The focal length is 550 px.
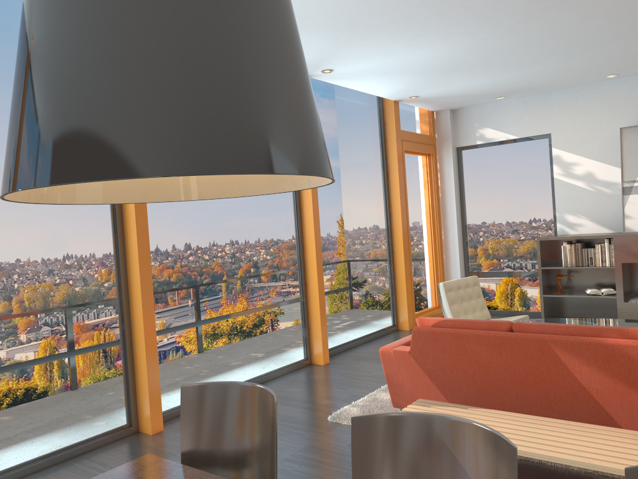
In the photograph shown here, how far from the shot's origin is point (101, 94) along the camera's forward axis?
740 mm

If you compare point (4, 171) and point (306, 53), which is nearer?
point (4, 171)

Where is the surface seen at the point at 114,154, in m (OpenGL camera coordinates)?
(-0.27, 0.11, -0.73)

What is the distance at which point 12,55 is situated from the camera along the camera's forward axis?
148 inches

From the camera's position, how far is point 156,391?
431cm

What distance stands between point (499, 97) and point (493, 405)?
5440 millimetres

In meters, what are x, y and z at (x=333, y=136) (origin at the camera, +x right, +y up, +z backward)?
(0.17, 1.18, -6.69)

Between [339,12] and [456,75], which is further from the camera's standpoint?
[456,75]

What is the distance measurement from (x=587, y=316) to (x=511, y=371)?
4721mm

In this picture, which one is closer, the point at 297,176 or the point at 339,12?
the point at 297,176

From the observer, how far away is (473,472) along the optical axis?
1.47 m

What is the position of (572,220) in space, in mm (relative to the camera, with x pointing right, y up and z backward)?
(3480, 194, -7572)

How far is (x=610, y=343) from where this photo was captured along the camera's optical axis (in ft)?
9.73

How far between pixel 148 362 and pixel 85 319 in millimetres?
578

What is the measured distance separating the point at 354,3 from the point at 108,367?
330 centimetres

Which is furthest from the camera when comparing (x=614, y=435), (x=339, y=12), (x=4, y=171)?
(x=339, y=12)

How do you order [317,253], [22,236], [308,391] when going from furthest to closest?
[317,253]
[308,391]
[22,236]

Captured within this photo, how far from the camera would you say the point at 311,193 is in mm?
5990

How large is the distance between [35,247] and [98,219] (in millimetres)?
521

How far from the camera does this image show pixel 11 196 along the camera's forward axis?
3.08 ft

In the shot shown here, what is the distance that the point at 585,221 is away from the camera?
7.48 m

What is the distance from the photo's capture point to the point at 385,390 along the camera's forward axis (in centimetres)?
488

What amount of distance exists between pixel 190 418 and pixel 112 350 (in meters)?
2.46
